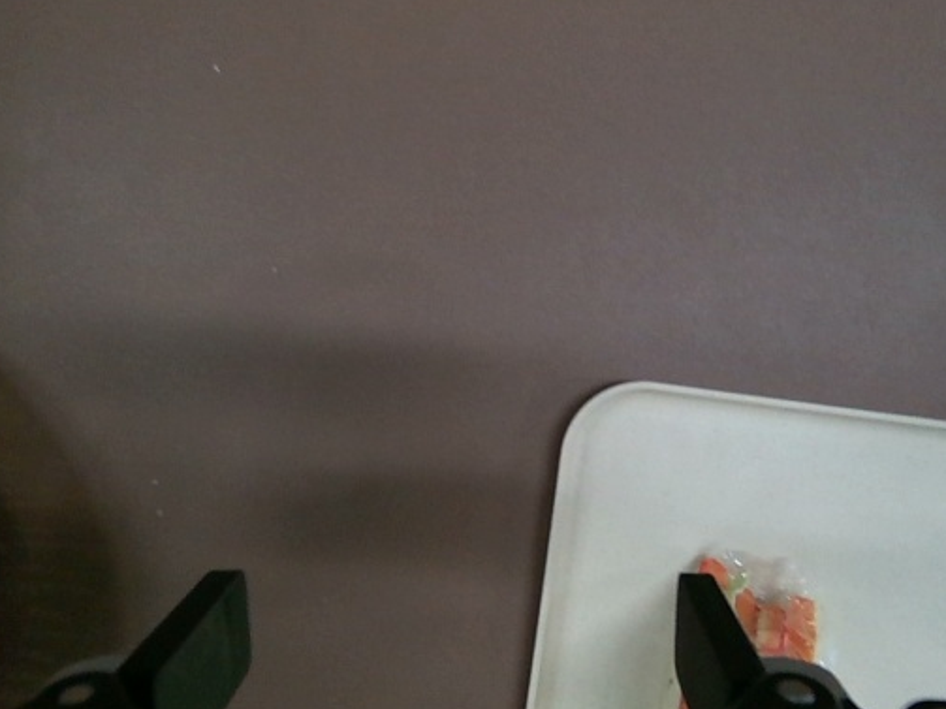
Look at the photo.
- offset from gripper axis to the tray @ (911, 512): 180 mm to the right; 42 mm down
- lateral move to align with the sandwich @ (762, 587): 117 mm to the right
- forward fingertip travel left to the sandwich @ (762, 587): 141 mm
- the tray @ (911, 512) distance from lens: 312 mm
